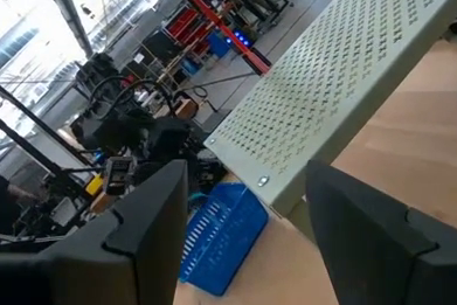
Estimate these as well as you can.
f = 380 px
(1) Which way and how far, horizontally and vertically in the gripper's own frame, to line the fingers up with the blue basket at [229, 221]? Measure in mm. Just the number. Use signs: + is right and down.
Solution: (7, 246)
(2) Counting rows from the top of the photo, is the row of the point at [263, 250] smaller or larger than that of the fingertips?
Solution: larger
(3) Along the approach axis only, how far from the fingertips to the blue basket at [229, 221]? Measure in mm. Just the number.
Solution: 309
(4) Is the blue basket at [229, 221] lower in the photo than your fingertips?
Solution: yes
